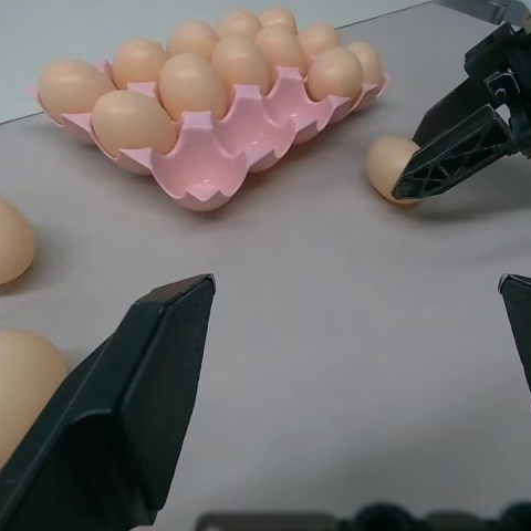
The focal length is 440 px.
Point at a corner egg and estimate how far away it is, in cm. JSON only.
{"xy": [189, 83], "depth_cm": 25.2}
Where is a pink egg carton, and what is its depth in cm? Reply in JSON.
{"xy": [211, 159], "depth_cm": 24.9}
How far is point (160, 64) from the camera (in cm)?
26.5
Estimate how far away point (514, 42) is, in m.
0.22
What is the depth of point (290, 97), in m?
0.30
